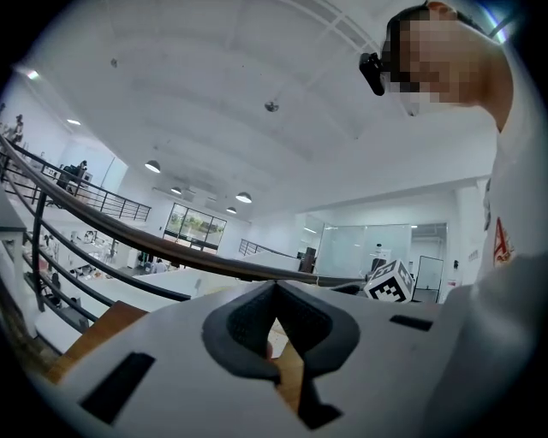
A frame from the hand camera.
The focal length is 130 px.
Which has the larger distance to the camera, the surface at 299,232 or the surface at 299,122?
A. the surface at 299,232
B. the surface at 299,122
Answer: A
Which object lies further away from the lens, the surface at 324,166 or the surface at 244,156?
A. the surface at 324,166
B. the surface at 244,156
Answer: B
Let me know the depth of the surface at 384,216.
A. 2.07 m
B. 2.91 m
Answer: B
How far is the surface at 244,156 located from the surface at 299,232?
A. 4.15 m
B. 2.96 m
Answer: B
How distant is the surface at 177,118 from the surface at 324,166?
A. 4.18 m
B. 8.23 m
C. 2.13 m
D. 16.21 m
Answer: A
So how far away from us is the surface at 177,118 in this picture?
A. 4.00 m
B. 2.57 m
Answer: B
